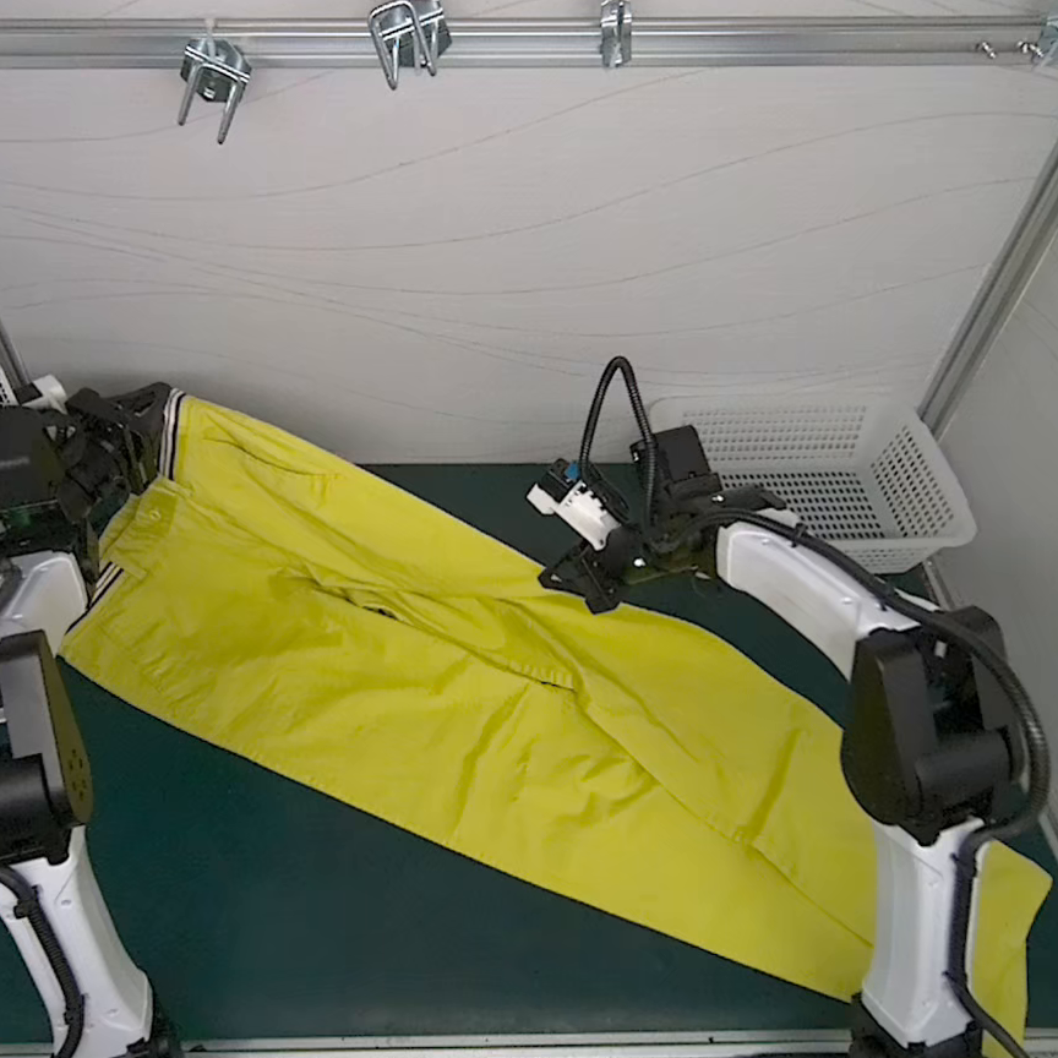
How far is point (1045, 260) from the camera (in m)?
0.985
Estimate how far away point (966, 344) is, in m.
1.089
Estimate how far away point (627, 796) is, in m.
0.936
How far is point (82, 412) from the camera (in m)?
0.816
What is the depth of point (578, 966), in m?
0.828
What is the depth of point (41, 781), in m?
0.540
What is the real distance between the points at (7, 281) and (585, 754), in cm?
88.3
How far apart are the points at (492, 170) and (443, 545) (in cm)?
39.3
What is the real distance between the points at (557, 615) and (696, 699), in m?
0.183
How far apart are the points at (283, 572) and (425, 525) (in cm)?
23.4
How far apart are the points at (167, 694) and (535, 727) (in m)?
0.412
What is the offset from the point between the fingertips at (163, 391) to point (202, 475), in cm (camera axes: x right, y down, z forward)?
3.2, 8.3, 2.8
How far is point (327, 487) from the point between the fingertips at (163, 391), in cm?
19.2
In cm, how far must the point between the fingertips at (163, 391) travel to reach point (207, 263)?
20.5
